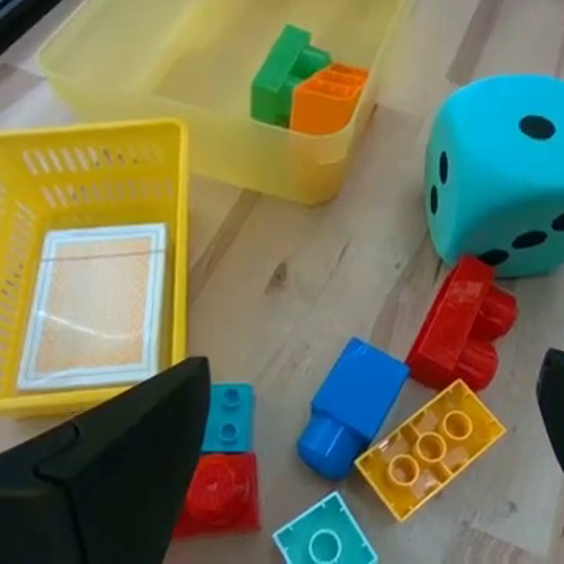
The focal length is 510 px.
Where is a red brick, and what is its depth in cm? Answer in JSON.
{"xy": [464, 323], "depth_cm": 24.6}
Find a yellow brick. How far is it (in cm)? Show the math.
Pixel: (428, 448)
Opposite edges: (376, 492), (484, 405)
Apparent span = sqrt((484 - 376)**2 + (492 - 405)**2) = 139 px
Actual span ~ 6.4 cm
Depth = focal length * actual span / apparent span = 510 * 6.4 / 139 = 23.5 cm
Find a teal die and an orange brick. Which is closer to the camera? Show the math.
Teal die: at (524, 173), depth ~ 22.7 cm
Orange brick: at (332, 91), depth ~ 29.0 cm
Compare the depths: 22.7 < 29.0
Closer: teal die
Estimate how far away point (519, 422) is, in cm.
25.4
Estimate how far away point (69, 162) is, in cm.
28.0
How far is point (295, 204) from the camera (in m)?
0.318
